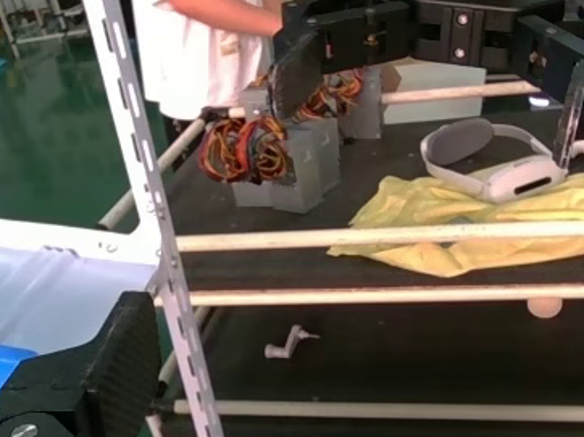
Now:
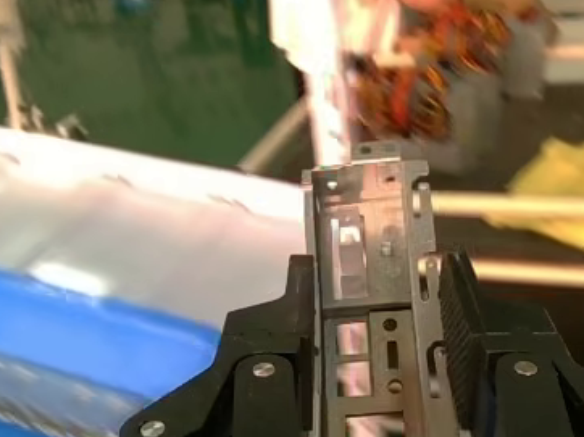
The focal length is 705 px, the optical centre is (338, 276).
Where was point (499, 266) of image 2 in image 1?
[339, 291]
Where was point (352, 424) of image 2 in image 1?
hidden
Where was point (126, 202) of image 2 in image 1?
out of view
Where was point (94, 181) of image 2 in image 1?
out of view
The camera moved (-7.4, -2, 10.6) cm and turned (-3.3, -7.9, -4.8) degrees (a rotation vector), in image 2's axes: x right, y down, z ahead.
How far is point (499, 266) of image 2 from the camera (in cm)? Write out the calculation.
Same point in image 1: (339, 291)
Lens distortion: small
Without the rotation = (339, 291) rotated by (3.3, 7.9, 4.8) degrees = (437, 254)
Shift in x = 437 - 499 = -62 px
Pixels from centre = 437 - 338 = 99 px
Depth = (focal length × move right - pixels from centre × move ahead) / shift = (705 × (-7.4) - 99 × 10.6) / (-62) = (-5217 - 1049.4) / (-62) = -6266.4 / (-62) = 101.1 cm
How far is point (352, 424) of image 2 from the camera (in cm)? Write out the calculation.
Same point in image 1: hidden, so can't triangulate
Depth by eye ≈ 14.7 cm
